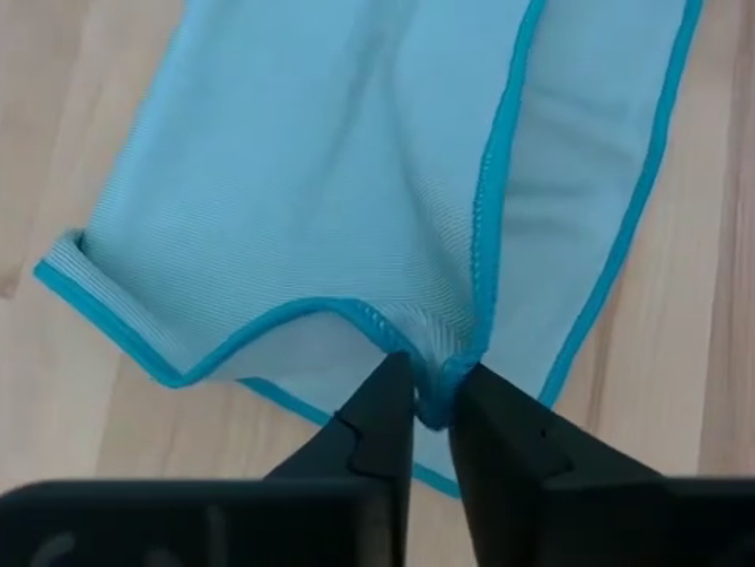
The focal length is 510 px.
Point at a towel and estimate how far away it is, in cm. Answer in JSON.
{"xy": [373, 199], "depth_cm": 21.1}
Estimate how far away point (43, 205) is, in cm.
20.6
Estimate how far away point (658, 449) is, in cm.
20.4
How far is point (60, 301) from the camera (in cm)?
20.2
